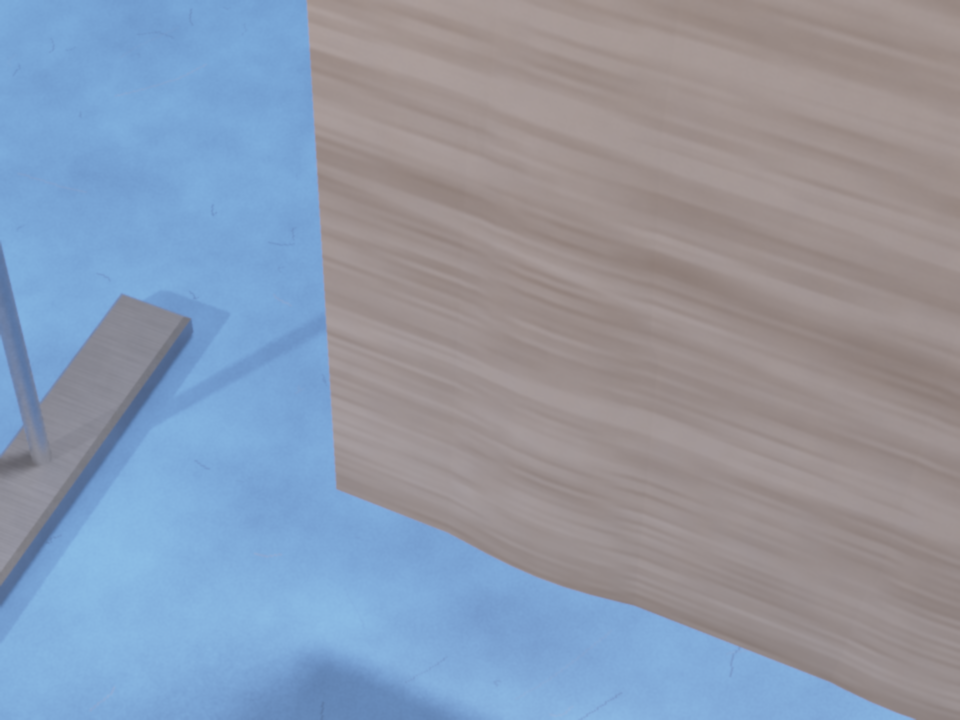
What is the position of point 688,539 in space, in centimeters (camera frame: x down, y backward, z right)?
(5.1, -59.9, 5.9)

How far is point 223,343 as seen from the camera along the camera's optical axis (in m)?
0.798

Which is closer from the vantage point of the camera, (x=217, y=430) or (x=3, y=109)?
(x=217, y=430)

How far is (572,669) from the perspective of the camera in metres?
0.709

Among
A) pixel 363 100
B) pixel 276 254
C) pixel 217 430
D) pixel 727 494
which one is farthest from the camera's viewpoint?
pixel 276 254

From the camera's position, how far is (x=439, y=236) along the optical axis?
55.3cm

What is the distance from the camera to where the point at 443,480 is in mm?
631

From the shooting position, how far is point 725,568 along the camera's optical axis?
0.601 metres

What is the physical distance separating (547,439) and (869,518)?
92mm

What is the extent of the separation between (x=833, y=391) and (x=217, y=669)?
0.267 m

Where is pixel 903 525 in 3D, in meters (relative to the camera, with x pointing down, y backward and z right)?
(0.043, -0.554, 0.110)

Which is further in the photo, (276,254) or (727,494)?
(276,254)

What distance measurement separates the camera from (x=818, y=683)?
706mm

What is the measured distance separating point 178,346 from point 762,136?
359mm

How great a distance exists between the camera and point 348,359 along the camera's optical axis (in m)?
0.609

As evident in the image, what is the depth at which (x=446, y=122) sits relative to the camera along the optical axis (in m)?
0.521

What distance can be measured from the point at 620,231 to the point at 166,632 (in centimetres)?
27.0

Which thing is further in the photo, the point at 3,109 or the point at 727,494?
the point at 3,109

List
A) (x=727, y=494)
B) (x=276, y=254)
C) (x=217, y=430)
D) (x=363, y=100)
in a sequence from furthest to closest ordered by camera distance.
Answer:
(x=276, y=254) > (x=217, y=430) > (x=727, y=494) > (x=363, y=100)

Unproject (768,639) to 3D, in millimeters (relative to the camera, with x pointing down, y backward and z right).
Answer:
(81, -616, 84)

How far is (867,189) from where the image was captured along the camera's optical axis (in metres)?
0.478

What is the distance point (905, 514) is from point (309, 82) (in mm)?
415

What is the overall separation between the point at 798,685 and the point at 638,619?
5.8cm
